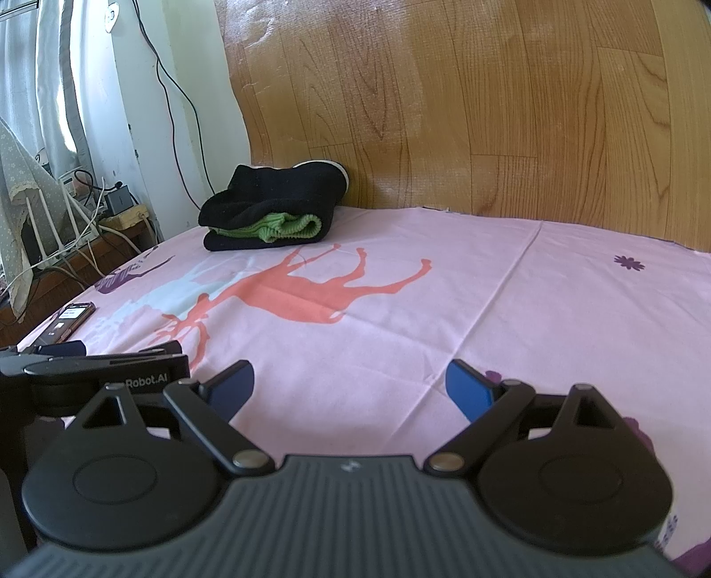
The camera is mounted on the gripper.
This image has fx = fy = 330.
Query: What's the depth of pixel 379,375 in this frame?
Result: 16.9cm.
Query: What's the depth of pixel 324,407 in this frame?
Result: 15.5cm.
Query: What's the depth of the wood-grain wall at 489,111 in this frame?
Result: 27.9cm.
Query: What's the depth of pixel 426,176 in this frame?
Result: 38.3cm.
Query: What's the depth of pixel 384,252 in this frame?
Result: 30.8cm.
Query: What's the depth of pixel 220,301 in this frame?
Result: 26.8cm.
